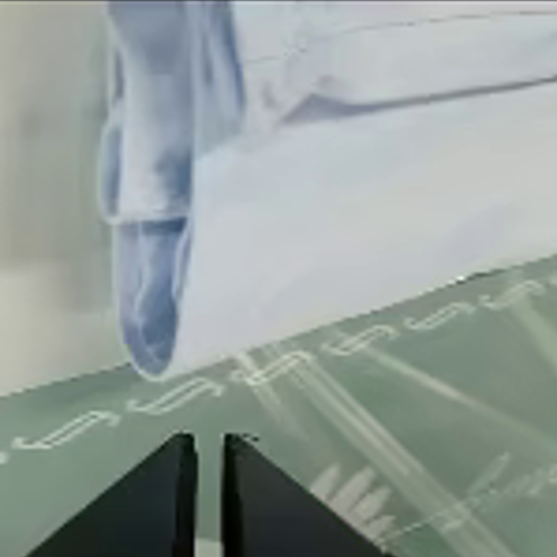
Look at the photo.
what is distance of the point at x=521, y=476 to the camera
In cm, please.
Somewhere near 41.8 centimetres.

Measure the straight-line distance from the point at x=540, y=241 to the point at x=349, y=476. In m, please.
I'd say 0.112 metres.

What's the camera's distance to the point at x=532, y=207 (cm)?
Depth: 31.8 centimetres.

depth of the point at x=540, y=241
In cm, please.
Depth: 33.1 centimetres.

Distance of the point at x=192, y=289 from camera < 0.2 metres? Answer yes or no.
no

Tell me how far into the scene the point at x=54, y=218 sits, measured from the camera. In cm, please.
Roughly 21.8 centimetres.

